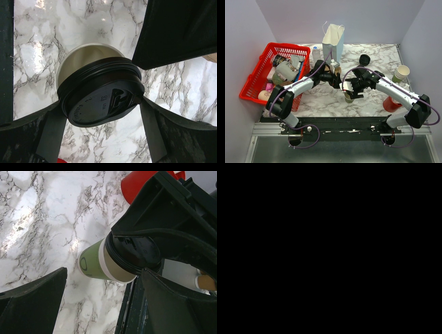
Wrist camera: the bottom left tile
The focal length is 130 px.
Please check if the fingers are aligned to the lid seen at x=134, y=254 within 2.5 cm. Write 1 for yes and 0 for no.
0
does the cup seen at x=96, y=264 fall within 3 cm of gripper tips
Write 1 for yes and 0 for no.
0
